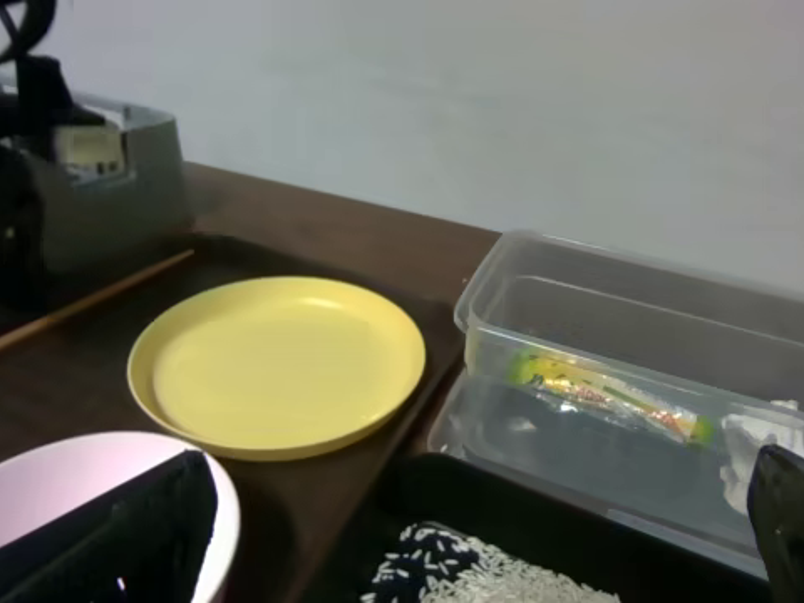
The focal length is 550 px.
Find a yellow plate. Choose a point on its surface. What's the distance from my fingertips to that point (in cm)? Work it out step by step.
Where the fingertips would meet: pixel (469, 498), depth: about 9.5 cm
Yellow plate: pixel (277, 365), depth: about 37.1 cm
Ahead = object depth - fingertip depth = 37.1 - 9.5 = 27.6 cm
Right of the fingertips: about -13.2 cm
Down from the fingertips: about 1.1 cm
Total distance = sqrt(ahead^2 + right^2 + down^2) = sqrt(27.6^2 + (-13.2)^2 + 1.1^2) = 30.6 cm
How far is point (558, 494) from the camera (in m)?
0.30
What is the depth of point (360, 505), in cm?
26.9
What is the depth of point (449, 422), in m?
0.34
